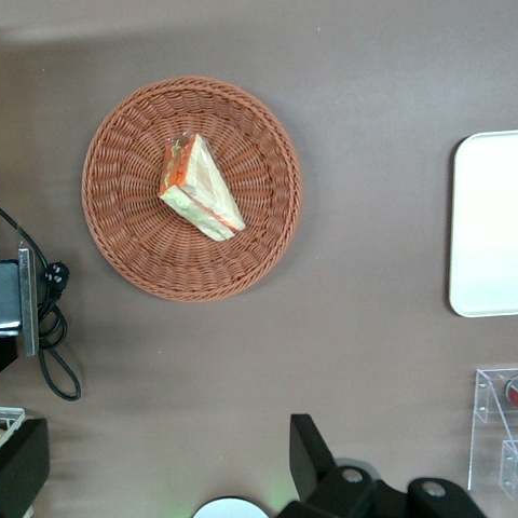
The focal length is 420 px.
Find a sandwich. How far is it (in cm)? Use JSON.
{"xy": [193, 189], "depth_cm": 47.7}
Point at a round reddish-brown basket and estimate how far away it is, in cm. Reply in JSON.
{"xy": [154, 247], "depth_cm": 60.8}
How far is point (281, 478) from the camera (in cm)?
69.9
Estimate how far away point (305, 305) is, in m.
0.634
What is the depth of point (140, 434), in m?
0.691
